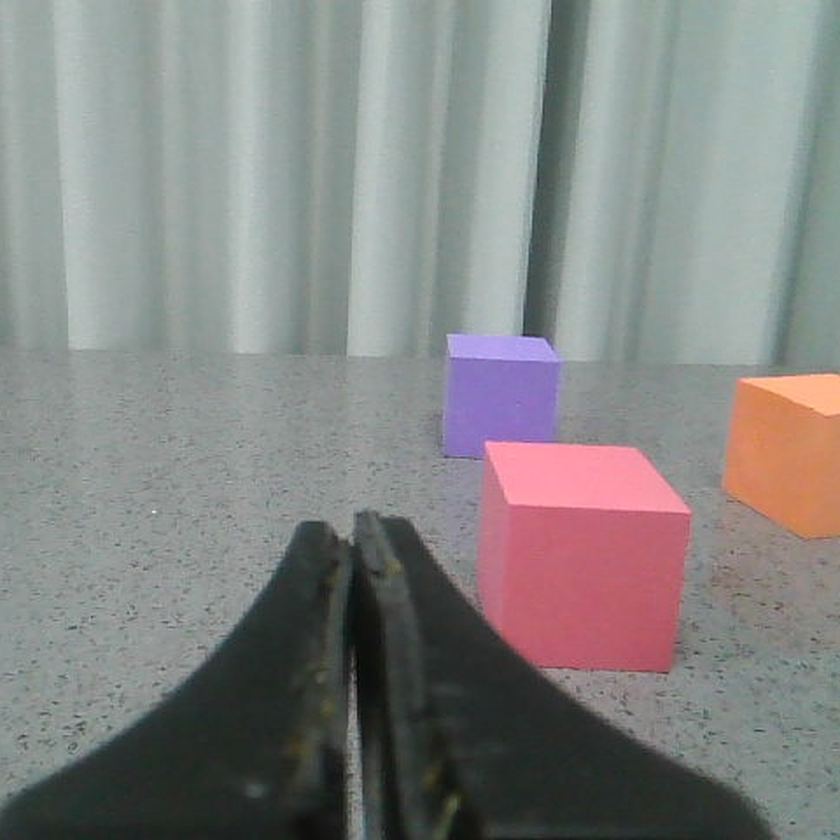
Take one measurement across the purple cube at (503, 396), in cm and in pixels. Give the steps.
Actual size ≈ 6.0 cm
Opposite edges: (447, 394), (555, 399)
Size in the image = √((555 − 447)² + (399 − 394)²) = 108 px
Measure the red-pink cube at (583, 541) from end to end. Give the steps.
Actual size ≈ 8.1 cm
Opposite edges: (576, 668), (589, 447)
Size in the image = √((589 − 576)² + (668 − 447)²) = 221 px
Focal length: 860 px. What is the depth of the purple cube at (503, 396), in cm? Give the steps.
Depth = focal length × actual size / size in the image = 860 × 6.0 / 108 = 47.8 cm
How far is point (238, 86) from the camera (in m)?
0.66
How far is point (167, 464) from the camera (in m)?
0.47
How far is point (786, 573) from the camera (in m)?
0.37
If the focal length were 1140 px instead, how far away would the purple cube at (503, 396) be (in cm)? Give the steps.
Depth = focal length × actual size / size in the image = 1140 × 6.0 / 108 = 63.3 cm
